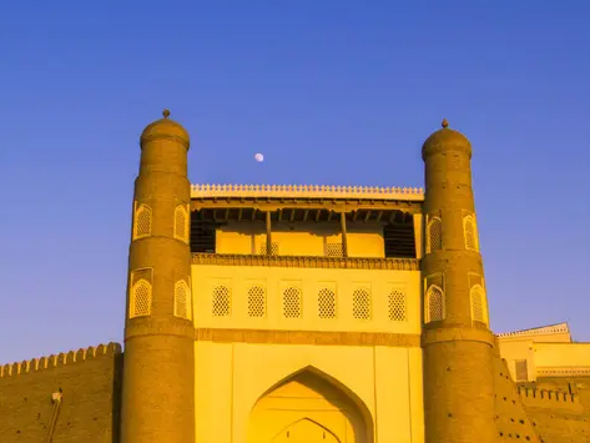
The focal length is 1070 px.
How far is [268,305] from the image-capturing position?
27.6m

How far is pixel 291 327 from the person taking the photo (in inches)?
1081

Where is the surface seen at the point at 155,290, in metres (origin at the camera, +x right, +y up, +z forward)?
(-3.45, -1.70, 26.40)

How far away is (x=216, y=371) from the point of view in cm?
2675

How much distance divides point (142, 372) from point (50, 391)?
532 cm

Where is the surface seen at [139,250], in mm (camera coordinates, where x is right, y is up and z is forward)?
(-3944, -726, 27027)

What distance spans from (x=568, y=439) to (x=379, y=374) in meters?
7.22

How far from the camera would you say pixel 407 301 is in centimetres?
2805

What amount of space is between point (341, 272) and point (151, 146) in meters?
5.98

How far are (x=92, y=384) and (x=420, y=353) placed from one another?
28.7 feet

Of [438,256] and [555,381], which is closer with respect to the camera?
[438,256]

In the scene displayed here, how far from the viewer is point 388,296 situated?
1104 inches

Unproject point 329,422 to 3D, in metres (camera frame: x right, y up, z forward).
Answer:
(0.91, -5.24, 27.91)

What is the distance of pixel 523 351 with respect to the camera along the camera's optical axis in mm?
35532

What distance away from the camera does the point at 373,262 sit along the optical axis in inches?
1113

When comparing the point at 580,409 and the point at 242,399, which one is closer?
the point at 242,399

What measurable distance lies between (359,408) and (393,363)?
4.77 feet

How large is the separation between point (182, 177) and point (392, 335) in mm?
6825

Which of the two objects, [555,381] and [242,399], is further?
[555,381]

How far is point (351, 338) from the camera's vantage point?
27.5 meters

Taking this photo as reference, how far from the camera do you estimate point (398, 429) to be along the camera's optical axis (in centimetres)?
2681
